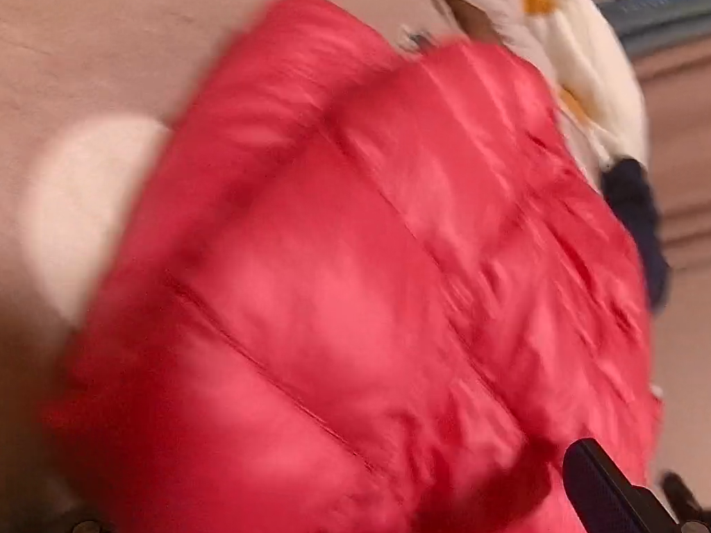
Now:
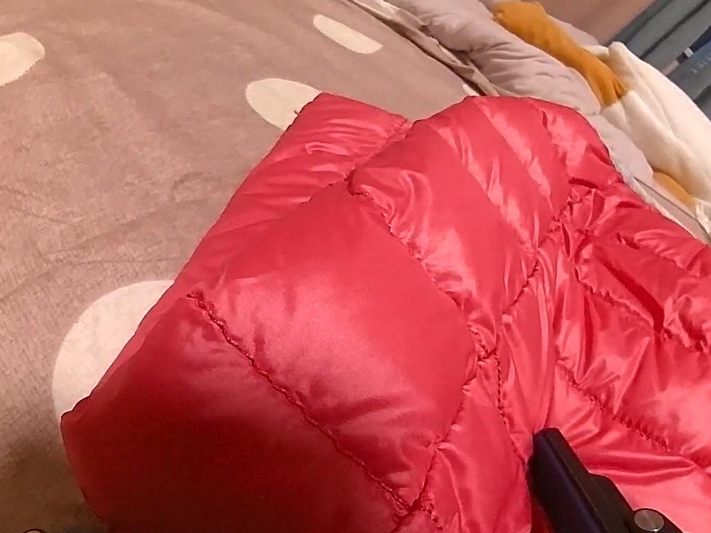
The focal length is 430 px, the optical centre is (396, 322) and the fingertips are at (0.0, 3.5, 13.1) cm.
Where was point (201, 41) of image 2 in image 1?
out of view
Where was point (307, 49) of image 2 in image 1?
out of view
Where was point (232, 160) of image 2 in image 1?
[203, 2]
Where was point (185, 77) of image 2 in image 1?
out of view
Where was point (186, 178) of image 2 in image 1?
[161, 15]
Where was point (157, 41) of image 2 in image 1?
out of view
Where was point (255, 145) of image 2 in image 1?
out of view
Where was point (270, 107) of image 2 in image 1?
out of view
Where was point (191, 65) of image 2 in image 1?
out of view
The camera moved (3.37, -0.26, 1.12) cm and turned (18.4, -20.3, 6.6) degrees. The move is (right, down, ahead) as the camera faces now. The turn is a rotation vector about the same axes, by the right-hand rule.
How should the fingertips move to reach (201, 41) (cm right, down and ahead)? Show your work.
Match in image 1: out of view, so can't triangulate
Estimated depth ≈ 18.9 cm
Right of the camera ≈ -11.2 cm
Down from the camera ≈ -16.1 cm
From the fingertips = (right, down, depth) − fingertips = (-11.2, -16.1, 18.9) − (0.0, 3.5, 13.1) = (-11.2, -19.6, 5.8) cm
Between the fingers? no
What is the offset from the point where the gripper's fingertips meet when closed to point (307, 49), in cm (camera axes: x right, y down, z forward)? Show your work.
Match in image 1: out of view, so can't triangulate
Estimated depth ≈ 25.4 cm
Right of the camera ≈ -6.3 cm
Down from the camera ≈ -19.3 cm
From the fingertips = (right, down, depth) − fingertips = (-6.3, -19.3, 25.4) − (0.0, 3.5, 13.1) = (-6.3, -22.8, 12.3) cm
Between the fingers? no
